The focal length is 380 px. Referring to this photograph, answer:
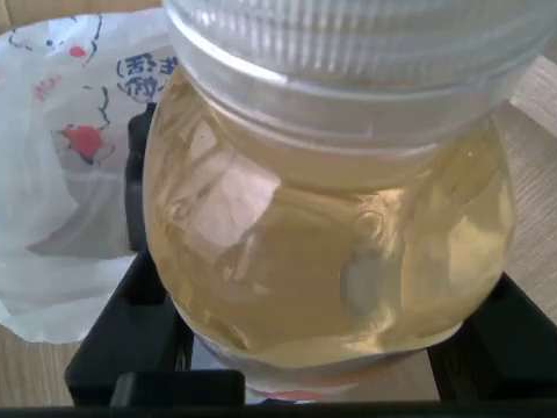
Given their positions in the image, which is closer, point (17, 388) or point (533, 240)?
point (17, 388)

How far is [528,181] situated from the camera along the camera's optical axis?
1.197 feet

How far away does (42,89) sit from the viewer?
32.6 cm

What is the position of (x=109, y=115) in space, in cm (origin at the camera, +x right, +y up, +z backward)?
(-18.0, 10.0, -39.8)

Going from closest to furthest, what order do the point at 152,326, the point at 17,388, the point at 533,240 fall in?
the point at 152,326, the point at 17,388, the point at 533,240

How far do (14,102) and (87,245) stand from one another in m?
0.138

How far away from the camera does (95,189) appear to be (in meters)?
0.395

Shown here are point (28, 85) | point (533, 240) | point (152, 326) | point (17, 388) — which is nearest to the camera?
point (152, 326)

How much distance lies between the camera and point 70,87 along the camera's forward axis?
34.8cm

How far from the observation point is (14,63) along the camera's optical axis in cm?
29.0

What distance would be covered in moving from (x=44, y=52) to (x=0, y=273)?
6.86 inches

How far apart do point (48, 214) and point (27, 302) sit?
109 millimetres

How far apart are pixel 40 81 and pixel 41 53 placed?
32 millimetres

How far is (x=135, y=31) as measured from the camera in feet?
0.980

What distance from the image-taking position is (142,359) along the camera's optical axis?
67mm

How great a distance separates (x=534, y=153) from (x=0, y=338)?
480 millimetres

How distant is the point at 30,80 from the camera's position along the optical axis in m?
0.309

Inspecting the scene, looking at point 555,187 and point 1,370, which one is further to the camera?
point 555,187

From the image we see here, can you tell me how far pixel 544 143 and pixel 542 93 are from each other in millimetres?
193

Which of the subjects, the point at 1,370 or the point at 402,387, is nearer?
the point at 1,370

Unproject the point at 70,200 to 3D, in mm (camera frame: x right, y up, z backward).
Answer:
(-208, 9, -371)

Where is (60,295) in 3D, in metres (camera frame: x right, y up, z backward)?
(-0.174, -0.069, -0.297)

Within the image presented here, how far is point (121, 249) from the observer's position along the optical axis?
0.359 meters
